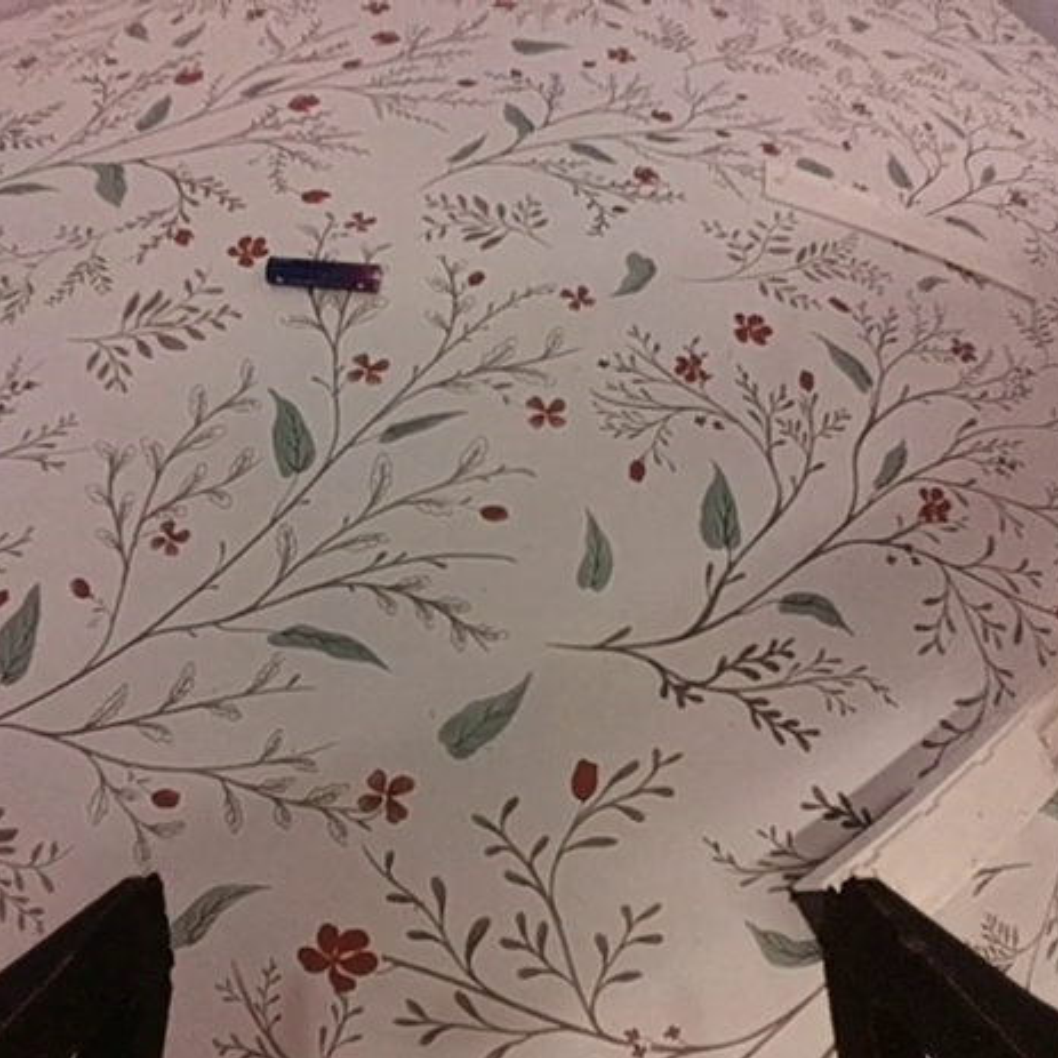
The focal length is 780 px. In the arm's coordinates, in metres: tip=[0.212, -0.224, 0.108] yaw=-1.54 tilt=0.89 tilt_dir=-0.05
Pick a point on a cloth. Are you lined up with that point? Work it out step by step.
Cloth: at (437, 503)
Spot straight below the gripper: (462, 907)
Offset right in the picture ≈ -0.009 m
Offset up in the picture ≈ 0.118 m
Picture right, in the arm's axes = (cos(yaw), sin(yaw)) = (cos(-1.54), sin(-1.54)) = (0.031, -1.000)
Picture up, in the arm's axes = (-sin(yaw), cos(yaw)) = (1.000, 0.031)
Move = offset right * picture right + offset up * picture up = -0.009 * (0.031, -1.000) + 0.118 * (1.000, 0.031) = (0.118, 0.013) m
Goal = tip + move = (0.212, -0.224) + (0.118, 0.013) = (0.330, -0.211) m
Length of the move = sqrt(0.118^2 + 0.013^2) = 0.119 m
Lined up (within 0.02 m)? 0.119 >= 0.02, so no
